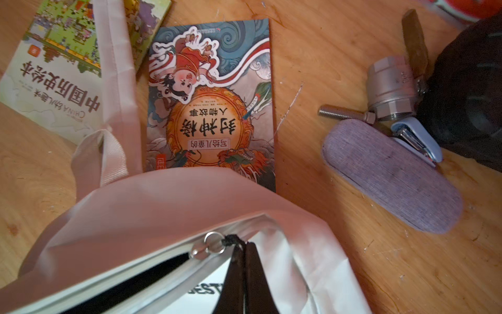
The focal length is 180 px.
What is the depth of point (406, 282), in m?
0.216
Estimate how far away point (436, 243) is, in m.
0.218
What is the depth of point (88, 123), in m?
0.248
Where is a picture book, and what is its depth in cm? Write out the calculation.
Pixel: (210, 125)
Opposite edges: (148, 109), (271, 105)
Size in pixels = sqrt((271 - 148)^2 + (109 - 105)^2) = 123 px
Physical size ≈ 17.0 cm
Depth = focal length * physical size / size in pixels = 180 * 17.0 / 123 = 24.9 cm
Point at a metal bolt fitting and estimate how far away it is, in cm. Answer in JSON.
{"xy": [330, 111], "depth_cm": 22.8}
